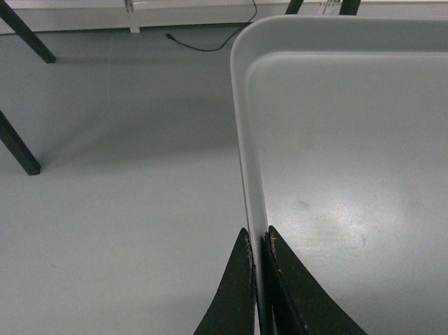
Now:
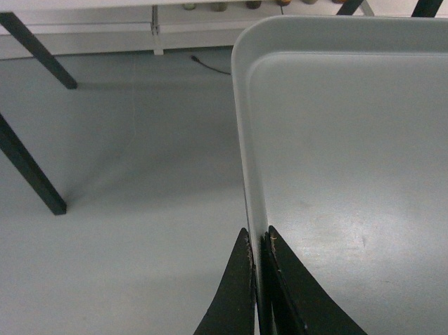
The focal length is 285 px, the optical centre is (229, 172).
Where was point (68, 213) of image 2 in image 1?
[42, 173]
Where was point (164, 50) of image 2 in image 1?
[140, 28]
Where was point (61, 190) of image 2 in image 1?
[36, 153]
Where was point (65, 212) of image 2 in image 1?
[38, 172]
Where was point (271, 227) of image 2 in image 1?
on the gripper
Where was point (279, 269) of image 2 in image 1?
on the gripper
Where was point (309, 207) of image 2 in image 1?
moved
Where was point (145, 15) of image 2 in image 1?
out of view
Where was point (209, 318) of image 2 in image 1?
on the gripper
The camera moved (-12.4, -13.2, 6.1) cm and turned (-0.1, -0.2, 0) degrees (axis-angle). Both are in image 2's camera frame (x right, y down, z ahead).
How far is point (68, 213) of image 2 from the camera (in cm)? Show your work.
In image 1: (42, 173)
Lens distortion: small
Corrected for the turn = (42, 173) rotated by (0.1, 0.2, 0) degrees = (43, 173)
Parallax in y = 173 - 213 = -40 px
Pixels from centre = 173 - 172 = 1 px
Depth = (focal length × move down - pixels from centre × move ahead) / parallax = (285 × (-13.2) - 1 × 6.1) / (-40) = (-3762 - 6.1) / (-40) = -3768.1 / (-40) = 94.2 cm
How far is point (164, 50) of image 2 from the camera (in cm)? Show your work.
In image 1: (140, 28)
Lens distortion: small
Corrected for the turn = (140, 28) rotated by (0.1, 0.2, 0) degrees = (141, 28)
Parallax in x = 141 - 164 = -23 px
Pixels from centre = 141 - 229 = -88 px
Depth = (focal length × move right - pixels from centre × move ahead) / parallax = (285 × (-12.4) - (-88) × 6.1) / (-23) = (-3534 - (-536.8)) / (-23) = -2997.2 / (-23) = 130.3 cm
